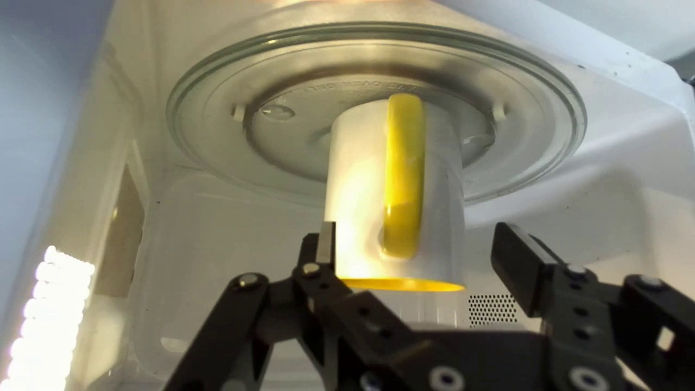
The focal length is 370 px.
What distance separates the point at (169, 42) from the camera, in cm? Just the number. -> 17.5
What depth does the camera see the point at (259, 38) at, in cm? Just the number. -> 16.4
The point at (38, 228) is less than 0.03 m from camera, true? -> no
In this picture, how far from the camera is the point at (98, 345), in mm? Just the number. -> 155
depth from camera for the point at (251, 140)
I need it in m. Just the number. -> 0.267
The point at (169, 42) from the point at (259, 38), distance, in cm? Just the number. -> 4.6
